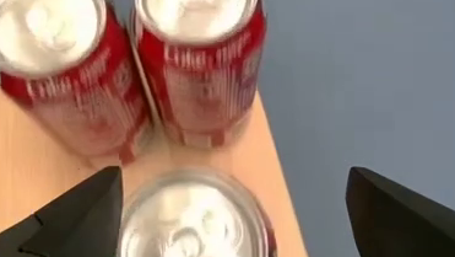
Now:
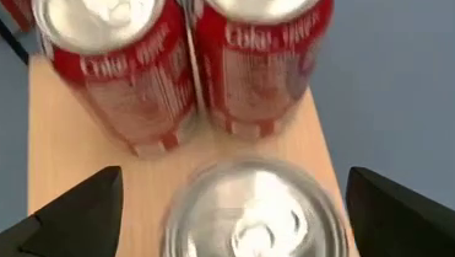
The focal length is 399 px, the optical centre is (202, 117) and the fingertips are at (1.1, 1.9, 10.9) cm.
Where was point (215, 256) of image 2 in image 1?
out of view
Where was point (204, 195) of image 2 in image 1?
[144, 209]
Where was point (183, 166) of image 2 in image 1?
[138, 178]
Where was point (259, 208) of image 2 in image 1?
[191, 219]
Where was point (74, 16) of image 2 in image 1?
[19, 41]
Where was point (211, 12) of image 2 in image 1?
[149, 36]
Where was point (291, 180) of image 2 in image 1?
[222, 191]
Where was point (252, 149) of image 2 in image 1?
[204, 159]
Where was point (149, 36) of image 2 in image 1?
[90, 59]
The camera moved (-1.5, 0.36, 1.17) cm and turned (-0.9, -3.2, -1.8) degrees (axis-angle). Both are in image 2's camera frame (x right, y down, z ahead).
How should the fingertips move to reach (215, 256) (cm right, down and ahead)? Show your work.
Same point in image 1: out of view, so can't triangulate
Depth ≈ 12.0 cm
Right of the camera = (x − centre x) × depth ÷ focal length = (215 − 202) × 12.0 ÷ 399 = 0.4 cm
Down from the camera = (y − centre y) × depth ÷ focal length = (256 − 117) × 12.0 ÷ 399 = 4.2 cm
Offset = (right, down, depth) − fingertips = (0.4, 4.2, 12.0) − (1.1, 1.9, 10.9) = (-0.7, 2.3, 1.1) cm
Would the fingertips close on that exact spot? no
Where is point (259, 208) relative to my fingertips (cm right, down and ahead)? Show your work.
Same point in image 1: (191, 219)
Lens distortion: small
With the camera's turn undone = (191, 219) rotated by (0.9, 3.2, 1.8) degrees = (210, 212)
Shift in x = 210 − 259 = -49 px
Pixels from centre = 210 − 202 = 8 px
Depth = (focal length × move right − pixels from centre × move ahead) ÷ shift = (399 × (-1.5) − 8 × 1.17) ÷ (-49) = (-598.5 − 9.36) ÷ (-49) = -607.86 ÷ (-49) = 12.4 cm
Right of the camera = (x − centre x) × depth ÷ focal length = (259 − 202) × 12.4 ÷ 399 = 1.8 cm
Down from the camera = (y − centre y) × depth ÷ focal length = (208 − 117) × 12.4 ÷ 399 = 2.8 cm
Offset = (right, down, depth) − fingertips = (1.8, 2.8, 12.4) − (1.1, 1.9, 10.9) = (0.7, 0.9, 1.5) cm
Would the fingertips close on that exact spot? maybe
